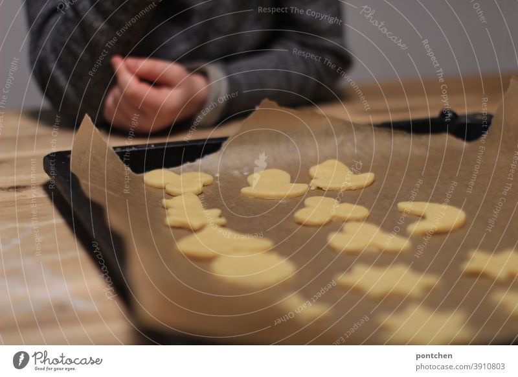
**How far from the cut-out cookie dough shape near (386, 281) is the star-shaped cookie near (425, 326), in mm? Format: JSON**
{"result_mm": 39}

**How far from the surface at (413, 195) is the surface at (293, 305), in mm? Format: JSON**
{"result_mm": 191}

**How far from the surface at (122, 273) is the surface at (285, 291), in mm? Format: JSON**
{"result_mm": 105}

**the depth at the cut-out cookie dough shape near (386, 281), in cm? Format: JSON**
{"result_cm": 53.9}

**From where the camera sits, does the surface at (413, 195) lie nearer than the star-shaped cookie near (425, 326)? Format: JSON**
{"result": false}

